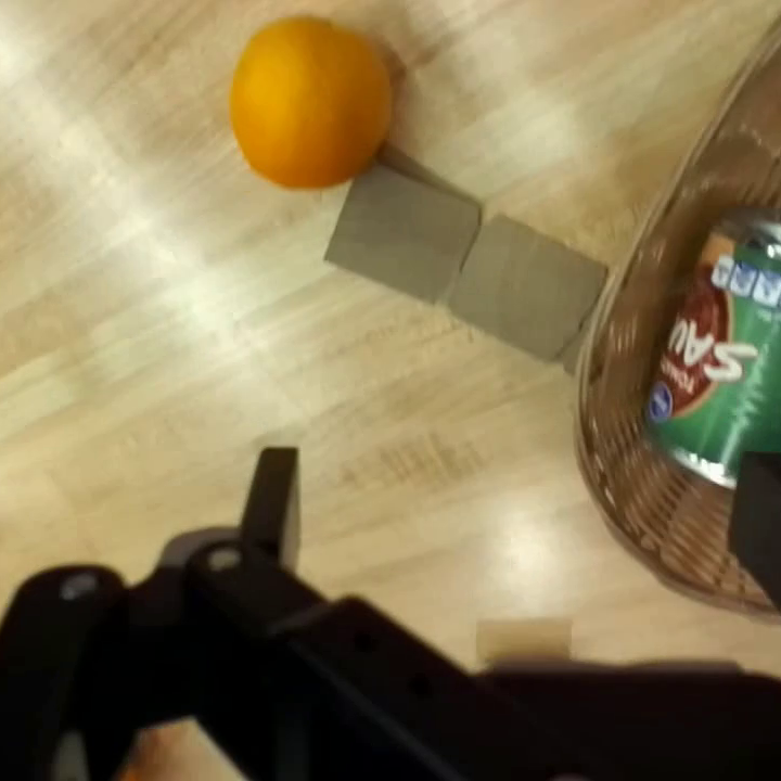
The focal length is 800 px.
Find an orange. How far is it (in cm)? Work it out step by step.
Position in the image: (311, 79)
Edges: (230, 101), (392, 101)
Size in the image = 392 - 230 = 162 px
Real size ≈ 5.5 cm
Distance from the camera = focal length · real size / size in the image = 800 · 5.5 / 162 = 27.2 cm
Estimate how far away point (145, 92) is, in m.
0.32
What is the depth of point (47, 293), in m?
0.36
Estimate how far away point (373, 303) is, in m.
0.33
